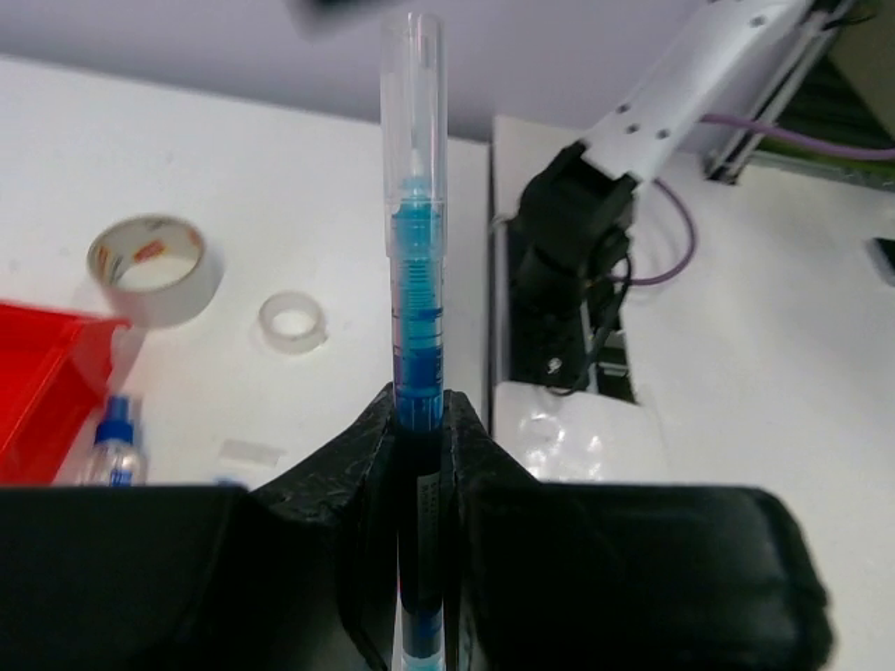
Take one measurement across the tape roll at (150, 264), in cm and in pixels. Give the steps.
Real span ≈ 9.7 cm
Opposite edges: (128, 219), (180, 321)
Span in the image = √((180 − 128)² + (321 − 219)²) = 114 px
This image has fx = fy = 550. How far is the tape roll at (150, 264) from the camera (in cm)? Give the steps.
Depth = focal length × real span ÷ span in the image = 550 × 9.7 ÷ 114 = 46.8 cm
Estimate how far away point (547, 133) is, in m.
0.690
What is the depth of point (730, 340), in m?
0.546
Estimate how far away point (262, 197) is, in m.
0.550
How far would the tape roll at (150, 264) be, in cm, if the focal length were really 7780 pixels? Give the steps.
Depth = focal length × real span ÷ span in the image = 7780 × 9.7 ÷ 114 = 662.0 cm
